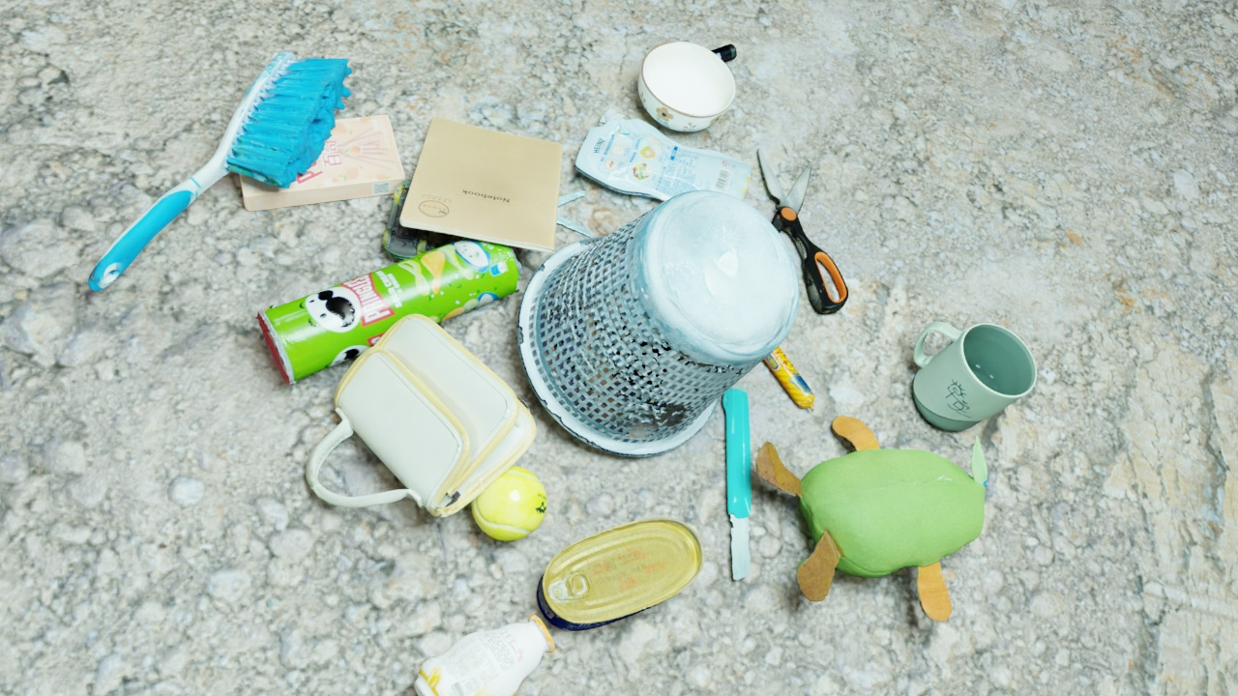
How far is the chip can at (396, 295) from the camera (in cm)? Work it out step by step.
Opposite edges: (269, 349), (514, 252)
Actual size across the view ~ 24.6 cm
Apparent size = sqrt((514 - 269)**2 + (349 - 252)**2) = 264 px
Focal length ~ 890 px
Depth = focal length * actual size / apparent size = 890 * 24.6 / 264 = 82.9 cm
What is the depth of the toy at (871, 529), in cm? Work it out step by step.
Opposite edges: (756, 471), (987, 471)
Actual size across the view ~ 21.9 cm
Apparent size = 987 - 756 = 231 px
Depth = focal length * actual size / apparent size = 890 * 21.9 / 231 = 84.4 cm
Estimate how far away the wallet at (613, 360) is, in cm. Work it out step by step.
Opposite edges: (542, 350), (671, 350)
Actual size across the view ~ 12.9 cm
Apparent size = 671 - 542 = 129 px
Depth = focal length * actual size / apparent size = 890 * 12.9 / 129 = 89.0 cm
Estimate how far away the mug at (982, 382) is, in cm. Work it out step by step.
Opposite edges: (913, 379), (1036, 379)
Actual size across the view ~ 12.8 cm
Apparent size = 1036 - 913 = 123 px
Depth = focal length * actual size / apparent size = 890 * 12.8 / 123 = 92.6 cm
